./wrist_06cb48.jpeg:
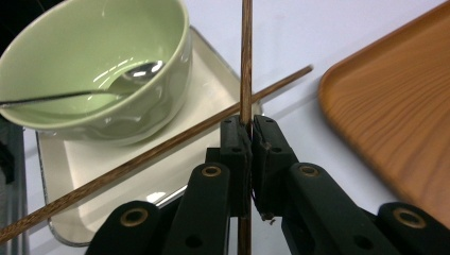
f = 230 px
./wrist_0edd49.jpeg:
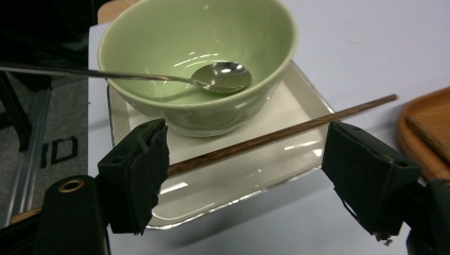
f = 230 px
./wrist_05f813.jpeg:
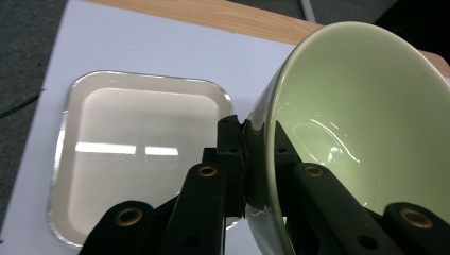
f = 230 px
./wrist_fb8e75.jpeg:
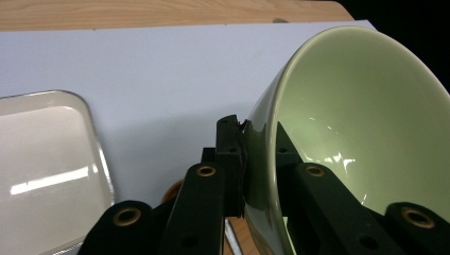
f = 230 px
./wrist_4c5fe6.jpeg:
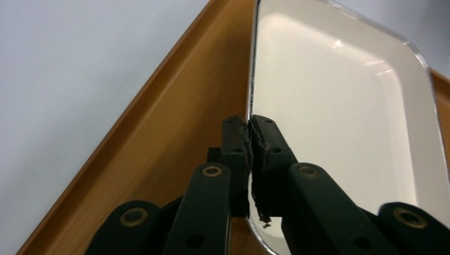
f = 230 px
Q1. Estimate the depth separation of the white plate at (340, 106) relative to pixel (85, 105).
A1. 0.9 inches

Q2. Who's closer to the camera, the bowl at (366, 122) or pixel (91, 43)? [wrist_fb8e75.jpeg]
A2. the bowl at (366, 122)

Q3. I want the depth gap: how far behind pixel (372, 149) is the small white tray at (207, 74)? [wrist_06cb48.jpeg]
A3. 2.2 inches

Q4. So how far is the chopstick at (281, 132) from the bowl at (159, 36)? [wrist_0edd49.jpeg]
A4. 4.7 inches

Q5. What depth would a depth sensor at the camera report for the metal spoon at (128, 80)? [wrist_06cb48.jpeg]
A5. 6.8 inches

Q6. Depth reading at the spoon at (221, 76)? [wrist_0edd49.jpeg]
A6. 7.0 inches

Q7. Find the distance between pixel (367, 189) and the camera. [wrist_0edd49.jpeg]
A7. 2.9 inches

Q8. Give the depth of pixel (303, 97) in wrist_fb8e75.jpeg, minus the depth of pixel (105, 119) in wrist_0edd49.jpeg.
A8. -2.1 inches

